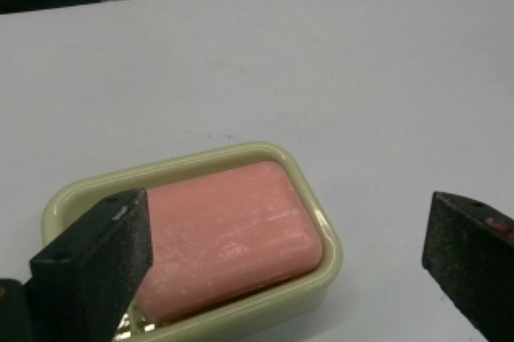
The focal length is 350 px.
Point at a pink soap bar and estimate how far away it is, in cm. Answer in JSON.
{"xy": [237, 241], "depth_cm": 14.0}
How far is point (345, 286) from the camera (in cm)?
18.1
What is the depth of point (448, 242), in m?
0.085
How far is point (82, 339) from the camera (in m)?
0.065
